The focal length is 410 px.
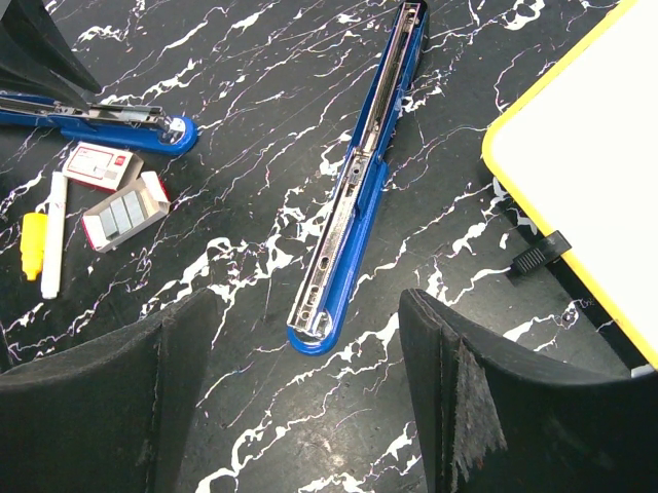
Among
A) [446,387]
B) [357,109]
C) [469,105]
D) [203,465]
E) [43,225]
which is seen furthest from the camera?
[43,225]

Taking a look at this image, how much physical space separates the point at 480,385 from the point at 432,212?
0.747 feet

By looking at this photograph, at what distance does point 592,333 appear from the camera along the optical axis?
24.7cm

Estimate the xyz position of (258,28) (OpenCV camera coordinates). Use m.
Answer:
(-0.069, -0.215, 0.389)

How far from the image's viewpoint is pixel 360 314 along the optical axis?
0.285m

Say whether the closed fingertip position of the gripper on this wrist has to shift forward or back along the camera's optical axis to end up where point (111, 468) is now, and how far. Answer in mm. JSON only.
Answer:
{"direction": "back", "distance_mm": 73}

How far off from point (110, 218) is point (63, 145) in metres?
0.123

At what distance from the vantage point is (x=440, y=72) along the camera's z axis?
32.7 centimetres

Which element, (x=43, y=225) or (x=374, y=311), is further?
(x=43, y=225)

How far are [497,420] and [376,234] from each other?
0.761 feet

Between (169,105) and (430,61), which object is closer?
(430,61)

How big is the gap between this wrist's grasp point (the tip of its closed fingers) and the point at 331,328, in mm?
136

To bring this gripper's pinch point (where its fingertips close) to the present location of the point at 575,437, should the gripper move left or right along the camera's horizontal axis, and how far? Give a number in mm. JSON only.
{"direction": "right", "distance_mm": 42}

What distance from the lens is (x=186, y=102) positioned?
382mm

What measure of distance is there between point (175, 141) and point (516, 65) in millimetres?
292

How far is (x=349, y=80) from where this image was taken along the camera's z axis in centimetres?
34.5

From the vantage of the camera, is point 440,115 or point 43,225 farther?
point 43,225

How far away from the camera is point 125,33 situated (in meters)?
0.432

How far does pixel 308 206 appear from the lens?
0.319m

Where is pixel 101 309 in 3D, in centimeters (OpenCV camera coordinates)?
(-19.2, 5.0, 33.6)

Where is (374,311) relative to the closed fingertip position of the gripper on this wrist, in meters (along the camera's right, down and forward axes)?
(0.040, 0.026, 0.134)

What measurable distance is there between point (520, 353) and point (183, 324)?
0.087 metres

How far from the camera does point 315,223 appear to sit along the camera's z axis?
0.314 meters

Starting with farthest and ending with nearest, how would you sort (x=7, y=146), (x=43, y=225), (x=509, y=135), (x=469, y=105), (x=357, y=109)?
(x=7, y=146), (x=43, y=225), (x=357, y=109), (x=469, y=105), (x=509, y=135)

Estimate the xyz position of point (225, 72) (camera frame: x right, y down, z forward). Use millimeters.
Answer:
(-99, -169, 381)

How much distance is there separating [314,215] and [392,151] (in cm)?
7.9

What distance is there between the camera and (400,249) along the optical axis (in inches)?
11.49
